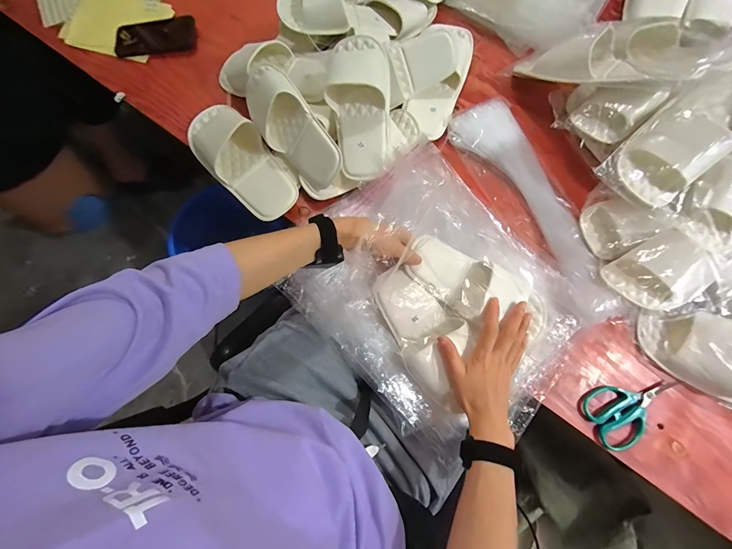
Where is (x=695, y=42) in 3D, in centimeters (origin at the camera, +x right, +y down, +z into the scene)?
(57.2, -40.3, 53.5)

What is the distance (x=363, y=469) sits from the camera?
0.355 m

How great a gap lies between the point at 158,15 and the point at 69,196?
0.714 m

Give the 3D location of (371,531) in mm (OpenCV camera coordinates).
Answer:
(6, 276, 331)

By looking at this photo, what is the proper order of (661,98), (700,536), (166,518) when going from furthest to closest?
(700,536) → (661,98) → (166,518)

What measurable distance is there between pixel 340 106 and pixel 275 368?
425 mm

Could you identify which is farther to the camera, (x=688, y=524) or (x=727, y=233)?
(x=688, y=524)

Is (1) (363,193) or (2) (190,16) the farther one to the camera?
(2) (190,16)

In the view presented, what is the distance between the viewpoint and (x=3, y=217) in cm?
99.7

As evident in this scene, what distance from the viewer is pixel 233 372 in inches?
16.87

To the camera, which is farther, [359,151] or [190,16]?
[190,16]

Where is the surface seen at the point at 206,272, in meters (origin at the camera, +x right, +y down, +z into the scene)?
(-0.154, -0.002, 0.299)

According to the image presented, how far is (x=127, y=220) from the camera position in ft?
3.620

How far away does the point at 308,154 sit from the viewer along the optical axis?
51.5 cm

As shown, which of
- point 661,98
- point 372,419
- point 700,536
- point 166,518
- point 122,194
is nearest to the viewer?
point 166,518

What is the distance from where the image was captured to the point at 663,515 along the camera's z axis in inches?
22.09

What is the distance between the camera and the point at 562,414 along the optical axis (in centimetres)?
47.5

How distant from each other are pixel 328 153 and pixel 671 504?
0.864m

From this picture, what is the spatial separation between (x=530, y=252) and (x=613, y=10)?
630 millimetres

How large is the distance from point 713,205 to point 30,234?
177.2 centimetres

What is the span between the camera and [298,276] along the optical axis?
0.479 m

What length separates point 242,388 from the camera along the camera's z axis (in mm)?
412

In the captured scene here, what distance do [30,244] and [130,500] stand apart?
4.505 feet
